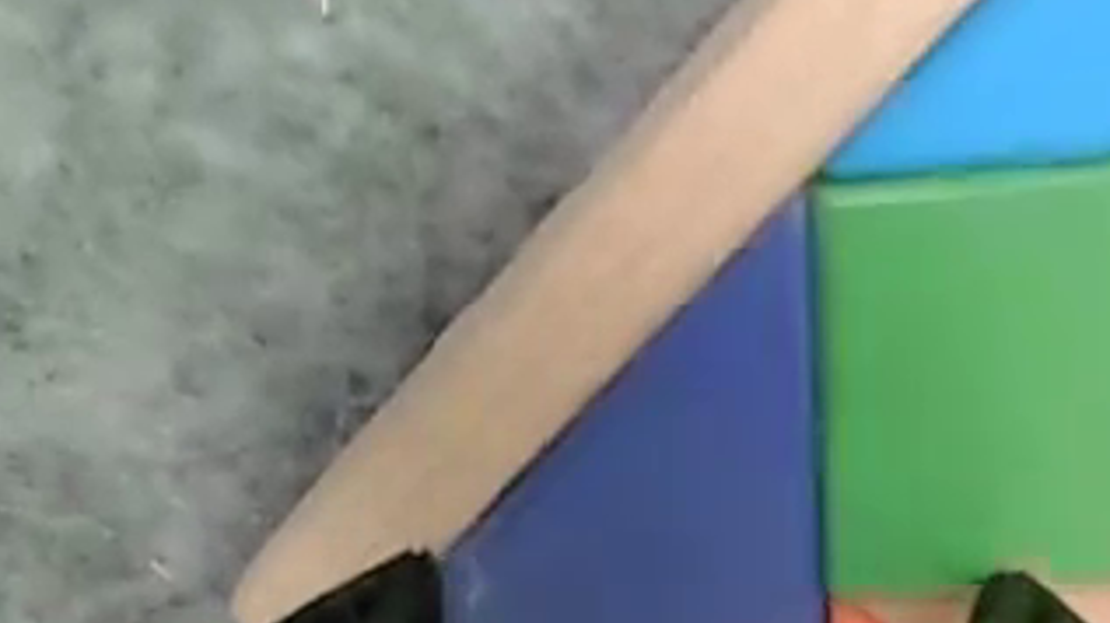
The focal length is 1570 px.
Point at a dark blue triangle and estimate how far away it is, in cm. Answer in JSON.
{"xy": [695, 484], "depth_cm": 13.2}
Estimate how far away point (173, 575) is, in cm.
14.3
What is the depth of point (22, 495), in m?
0.14
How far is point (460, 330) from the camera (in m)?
0.13
